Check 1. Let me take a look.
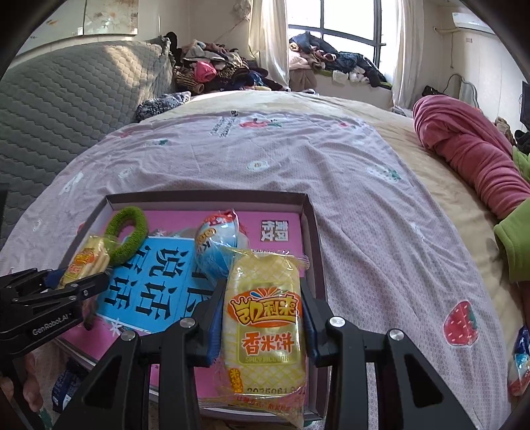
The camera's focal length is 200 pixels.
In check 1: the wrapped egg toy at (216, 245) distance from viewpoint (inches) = 6.2
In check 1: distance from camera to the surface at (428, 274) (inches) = 7.0
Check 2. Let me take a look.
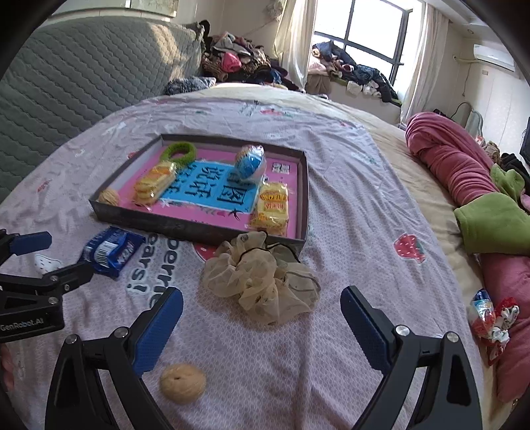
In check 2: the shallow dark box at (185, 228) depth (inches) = 8.4
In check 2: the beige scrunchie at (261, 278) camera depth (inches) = 5.9
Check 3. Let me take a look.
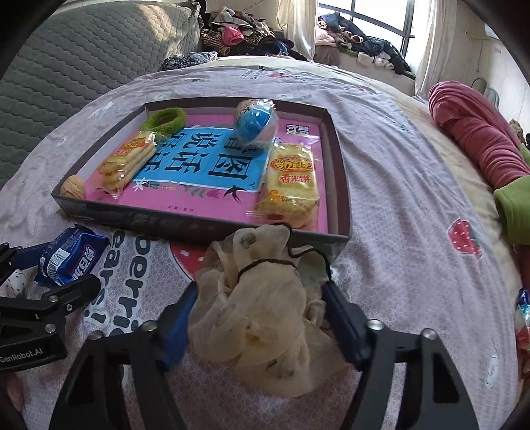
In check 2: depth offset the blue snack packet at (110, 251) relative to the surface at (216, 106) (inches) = -16.6
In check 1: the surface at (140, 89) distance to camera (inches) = 30.5
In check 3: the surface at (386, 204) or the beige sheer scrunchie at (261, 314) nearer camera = beige sheer scrunchie at (261, 314)
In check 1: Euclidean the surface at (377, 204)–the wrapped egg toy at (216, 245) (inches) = 9.2
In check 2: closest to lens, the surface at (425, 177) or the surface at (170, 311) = surface at (170, 311)
